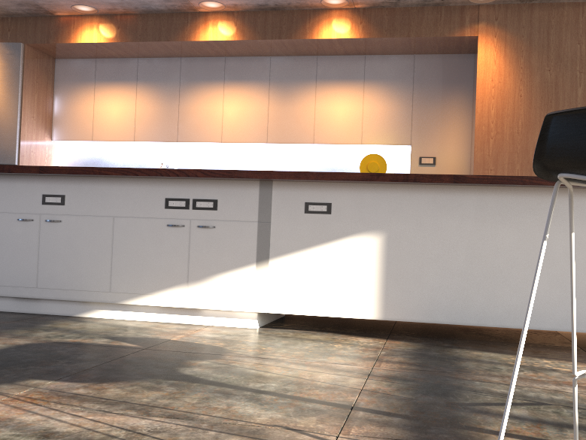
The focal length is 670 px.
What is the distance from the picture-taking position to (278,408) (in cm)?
218

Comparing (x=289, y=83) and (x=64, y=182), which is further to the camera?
(x=289, y=83)

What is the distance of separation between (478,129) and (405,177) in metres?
2.38

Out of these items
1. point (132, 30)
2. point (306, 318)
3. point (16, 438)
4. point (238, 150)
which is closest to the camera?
point (16, 438)

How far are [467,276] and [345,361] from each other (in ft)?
3.59

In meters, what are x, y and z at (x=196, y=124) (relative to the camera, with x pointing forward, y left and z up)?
(7.01, 1.01, 1.00)

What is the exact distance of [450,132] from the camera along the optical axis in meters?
6.46

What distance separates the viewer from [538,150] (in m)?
1.35

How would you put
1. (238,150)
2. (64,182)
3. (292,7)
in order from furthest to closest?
(238,150) > (292,7) > (64,182)

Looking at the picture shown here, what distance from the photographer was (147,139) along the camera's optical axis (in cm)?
711

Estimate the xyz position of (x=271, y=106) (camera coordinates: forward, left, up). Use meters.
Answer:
(6.85, 0.22, 1.16)

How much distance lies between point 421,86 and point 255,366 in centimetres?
438

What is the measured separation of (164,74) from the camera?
7.10m

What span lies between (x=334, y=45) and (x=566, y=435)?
16.5ft

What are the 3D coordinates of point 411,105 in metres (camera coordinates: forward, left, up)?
(6.55, -1.17, 1.12)

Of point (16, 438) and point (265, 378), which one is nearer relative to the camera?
point (16, 438)

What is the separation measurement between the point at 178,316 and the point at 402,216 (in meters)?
1.54

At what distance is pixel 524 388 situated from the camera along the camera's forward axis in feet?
8.64

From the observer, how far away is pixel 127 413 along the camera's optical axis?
6.72 feet

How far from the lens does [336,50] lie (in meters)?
6.56

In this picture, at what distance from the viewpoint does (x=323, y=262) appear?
3.98 meters

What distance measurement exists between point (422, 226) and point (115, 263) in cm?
194

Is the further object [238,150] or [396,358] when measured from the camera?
[238,150]
